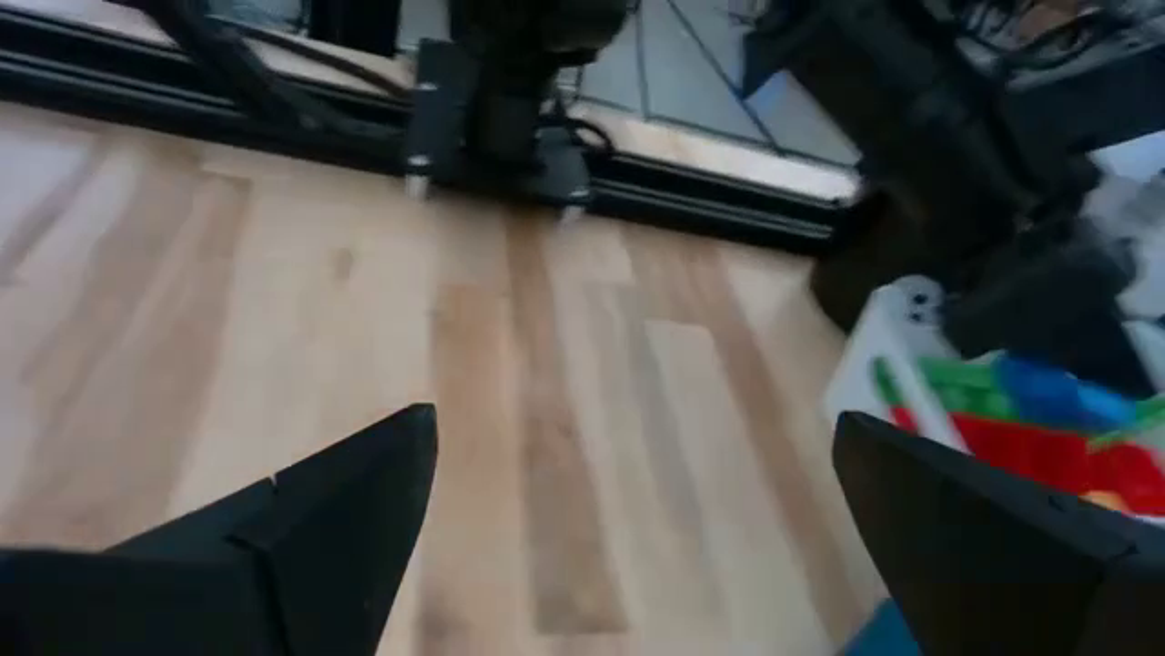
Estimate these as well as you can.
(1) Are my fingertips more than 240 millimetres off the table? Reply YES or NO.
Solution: NO
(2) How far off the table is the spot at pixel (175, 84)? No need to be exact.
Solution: around 17 millimetres
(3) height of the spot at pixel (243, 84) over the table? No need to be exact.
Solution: around 40 millimetres
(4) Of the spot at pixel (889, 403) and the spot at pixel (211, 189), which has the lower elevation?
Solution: the spot at pixel (211, 189)
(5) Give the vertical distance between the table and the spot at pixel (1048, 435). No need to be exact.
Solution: around 71 millimetres
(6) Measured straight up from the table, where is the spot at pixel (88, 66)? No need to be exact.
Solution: around 15 millimetres
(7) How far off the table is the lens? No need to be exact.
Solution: around 229 millimetres
